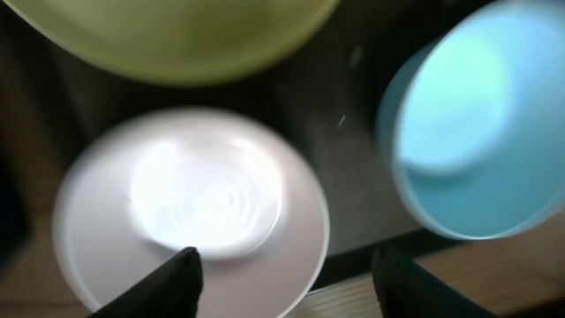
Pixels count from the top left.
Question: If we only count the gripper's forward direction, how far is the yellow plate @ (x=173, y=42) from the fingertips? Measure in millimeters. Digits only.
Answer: 93

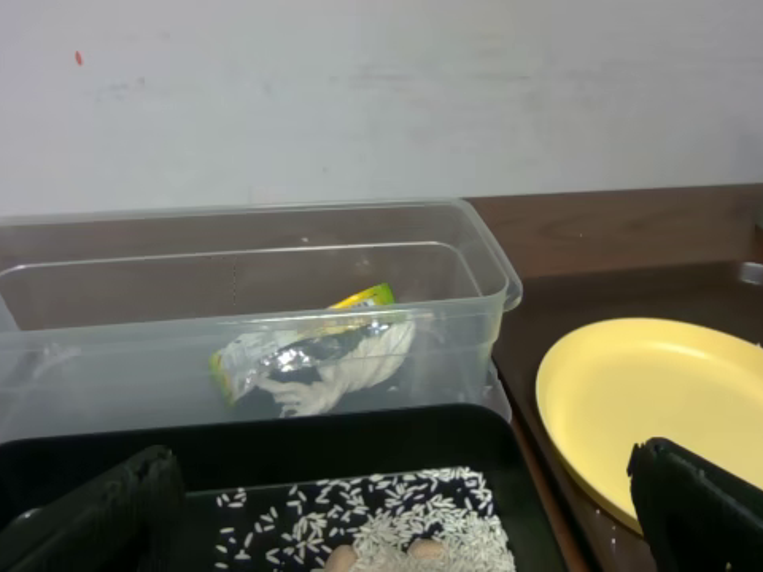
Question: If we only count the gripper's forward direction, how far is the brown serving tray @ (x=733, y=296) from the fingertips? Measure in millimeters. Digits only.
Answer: 319

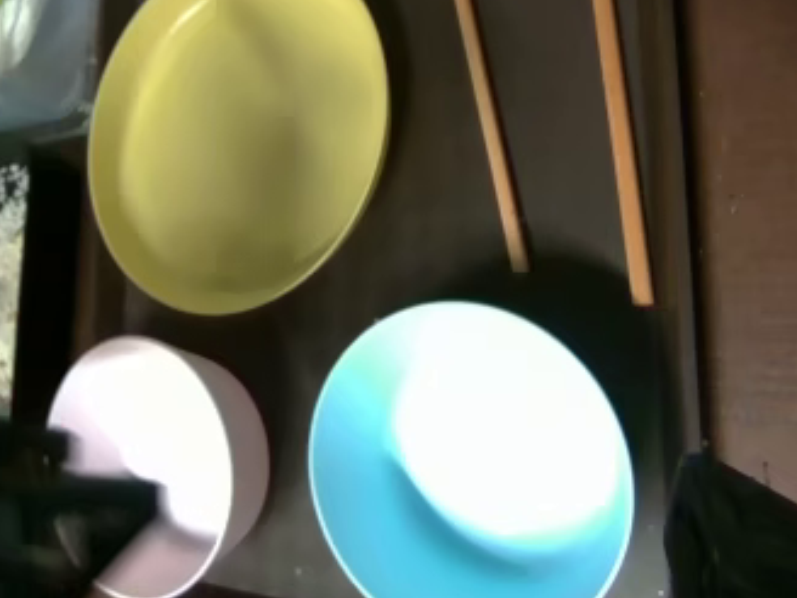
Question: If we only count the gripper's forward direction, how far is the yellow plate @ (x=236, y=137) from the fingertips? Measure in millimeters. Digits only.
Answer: 317

